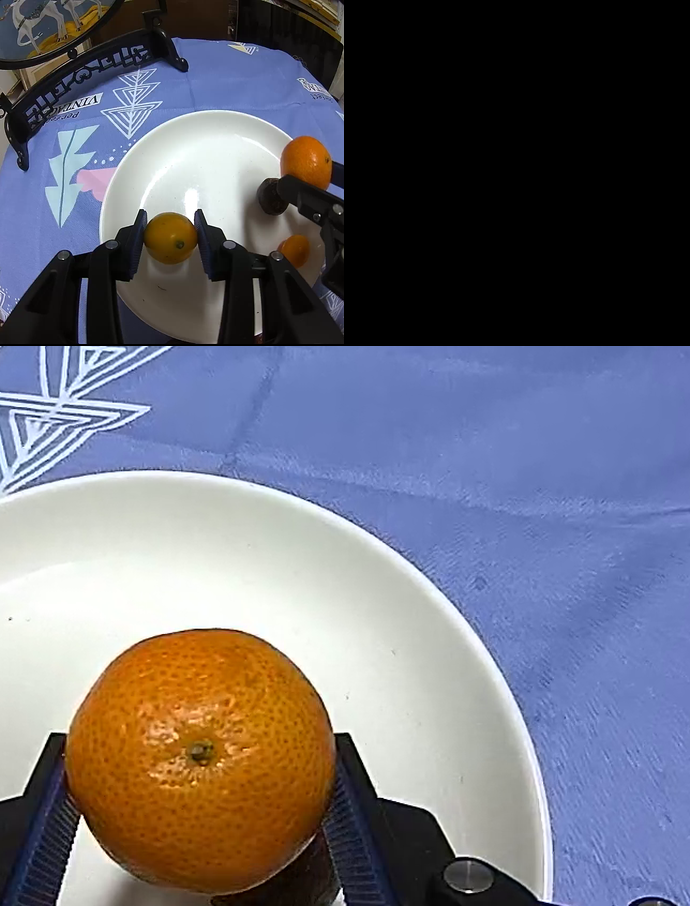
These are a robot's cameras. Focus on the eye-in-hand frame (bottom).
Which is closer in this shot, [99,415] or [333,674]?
[333,674]

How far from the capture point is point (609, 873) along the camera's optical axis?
0.18 metres

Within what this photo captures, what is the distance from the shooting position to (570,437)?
10.86 inches

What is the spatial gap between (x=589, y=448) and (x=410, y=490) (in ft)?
0.29

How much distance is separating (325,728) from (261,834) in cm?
2.2

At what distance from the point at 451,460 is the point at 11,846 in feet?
0.77

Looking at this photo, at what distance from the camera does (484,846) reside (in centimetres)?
17.0

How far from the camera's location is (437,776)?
0.607 ft

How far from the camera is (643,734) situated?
0.681 feet

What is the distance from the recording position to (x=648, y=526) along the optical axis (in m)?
0.25

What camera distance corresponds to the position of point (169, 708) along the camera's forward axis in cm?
9.6

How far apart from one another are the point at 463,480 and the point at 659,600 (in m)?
0.09

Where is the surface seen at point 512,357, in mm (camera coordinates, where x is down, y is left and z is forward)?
(-130, -89, 305)

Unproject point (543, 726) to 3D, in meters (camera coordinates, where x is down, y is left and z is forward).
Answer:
(0.033, -0.066, 0.210)

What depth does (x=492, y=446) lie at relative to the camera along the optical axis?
273 millimetres

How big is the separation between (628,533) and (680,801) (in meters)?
0.11

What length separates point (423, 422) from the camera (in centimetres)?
28.2

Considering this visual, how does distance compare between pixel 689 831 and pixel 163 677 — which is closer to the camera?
pixel 163 677

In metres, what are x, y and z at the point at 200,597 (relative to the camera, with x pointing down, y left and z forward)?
(-0.009, 0.049, 0.220)

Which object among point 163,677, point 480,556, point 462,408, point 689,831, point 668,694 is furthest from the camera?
point 462,408

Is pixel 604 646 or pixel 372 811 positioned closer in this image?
pixel 372 811

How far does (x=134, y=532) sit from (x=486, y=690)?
13.0 cm

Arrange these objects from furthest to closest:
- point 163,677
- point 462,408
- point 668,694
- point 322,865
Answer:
point 462,408 > point 668,694 > point 322,865 > point 163,677
